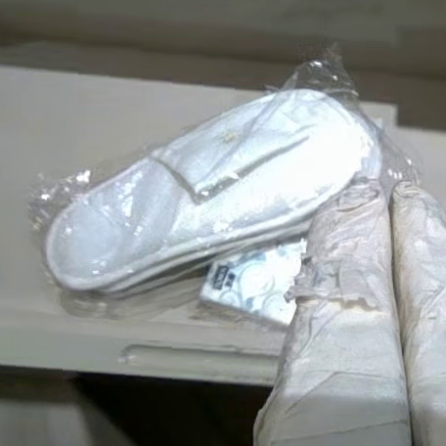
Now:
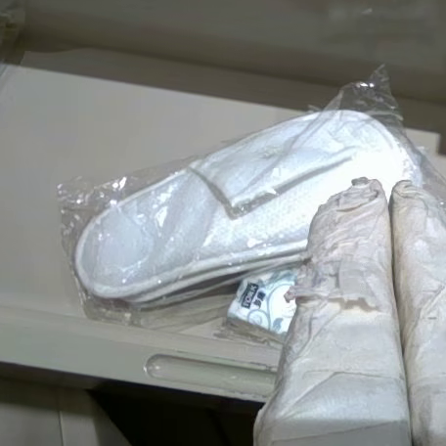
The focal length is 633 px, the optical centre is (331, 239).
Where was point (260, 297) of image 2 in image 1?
[231, 278]
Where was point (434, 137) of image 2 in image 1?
[391, 109]
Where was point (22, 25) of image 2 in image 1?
out of view
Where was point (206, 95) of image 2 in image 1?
[163, 81]
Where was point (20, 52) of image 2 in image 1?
out of view
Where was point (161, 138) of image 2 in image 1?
[122, 127]
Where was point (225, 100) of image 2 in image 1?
[182, 85]
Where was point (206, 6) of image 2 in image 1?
out of view
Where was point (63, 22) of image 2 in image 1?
[12, 15]
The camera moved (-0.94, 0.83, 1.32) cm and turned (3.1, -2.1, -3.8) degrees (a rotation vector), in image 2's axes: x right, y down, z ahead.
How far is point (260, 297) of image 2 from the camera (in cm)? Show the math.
In image 1: (231, 278)
Lens distortion: small
Corrected for the turn = (231, 278) rotated by (-3.1, 2.1, 3.8) degrees = (251, 306)
Disparity in x = 251 - 260 = -9 px, too small to triangulate
Depth ≈ 48.3 cm
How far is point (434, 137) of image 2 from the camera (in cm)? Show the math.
In image 1: (391, 109)
Lens distortion: small
Corrected for the turn = (391, 109) rotated by (-3.1, 2.1, 3.8) degrees = (421, 149)
Disparity in x = 421 - 434 = -13 px
Pixels from centre = 421 - 331 = 90 px
Depth = (focal length · move right - pixels from centre · move ahead) / disparity = (633 · (-0.94) - 90 · 1.32) / (-13) = (-595.02 - 118.8) / (-13) = -713.82 / (-13) = 54.9 cm
